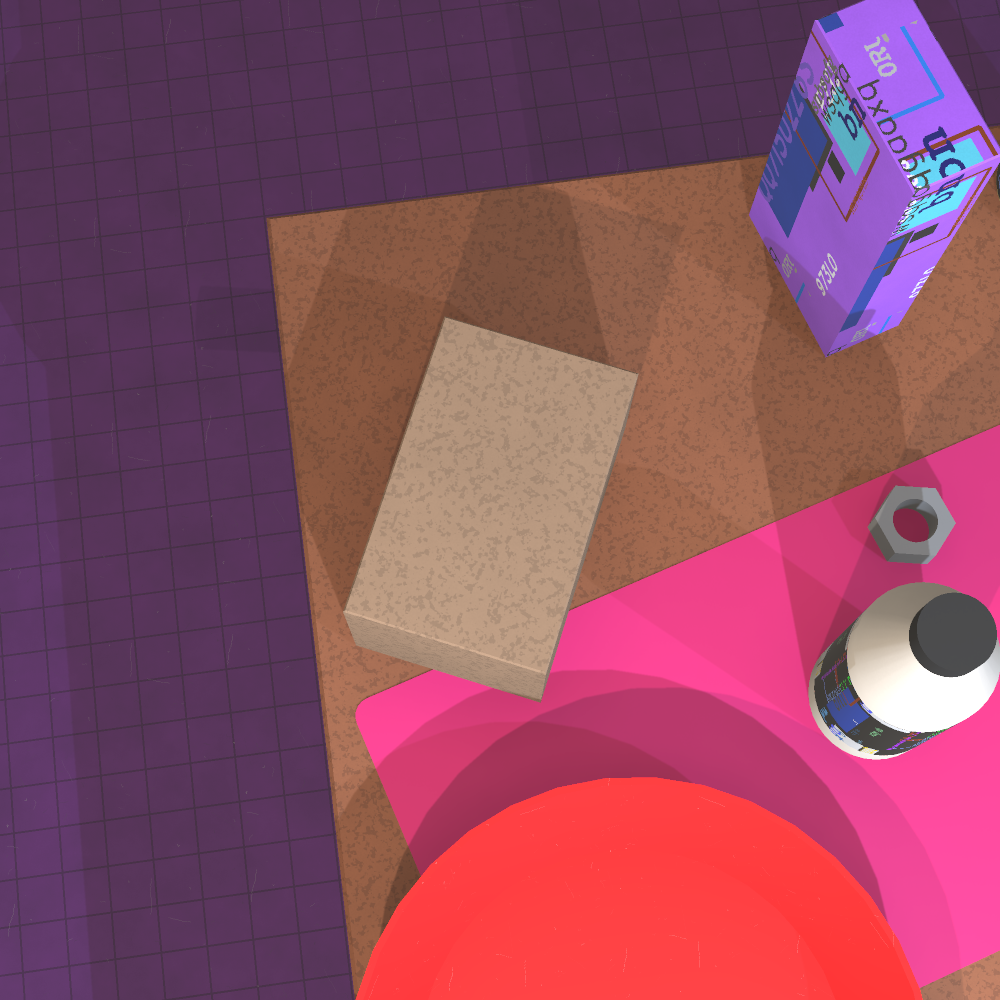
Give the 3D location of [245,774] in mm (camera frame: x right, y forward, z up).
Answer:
(-226, 1548, -244)

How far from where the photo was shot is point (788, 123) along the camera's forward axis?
2.477ft

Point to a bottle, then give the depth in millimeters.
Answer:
[905, 671], 671 millimeters

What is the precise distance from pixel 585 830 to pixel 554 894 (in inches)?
1.31

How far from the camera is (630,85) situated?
1.733 m

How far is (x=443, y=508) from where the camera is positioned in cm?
73.6

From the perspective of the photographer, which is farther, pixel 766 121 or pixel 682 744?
pixel 766 121

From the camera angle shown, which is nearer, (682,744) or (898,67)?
(898,67)

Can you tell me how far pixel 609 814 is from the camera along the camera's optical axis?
29.57 inches

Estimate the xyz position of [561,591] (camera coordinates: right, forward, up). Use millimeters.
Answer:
(26, 727, -38)

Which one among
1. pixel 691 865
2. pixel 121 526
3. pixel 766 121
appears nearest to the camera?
pixel 691 865

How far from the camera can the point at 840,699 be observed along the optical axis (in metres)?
0.732

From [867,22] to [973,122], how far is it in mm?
58

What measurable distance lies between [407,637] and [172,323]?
3.256ft

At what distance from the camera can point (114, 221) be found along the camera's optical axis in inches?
66.53

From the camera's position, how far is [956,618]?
2.137 feet

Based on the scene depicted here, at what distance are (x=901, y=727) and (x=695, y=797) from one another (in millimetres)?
95

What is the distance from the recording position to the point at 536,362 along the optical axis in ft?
2.473
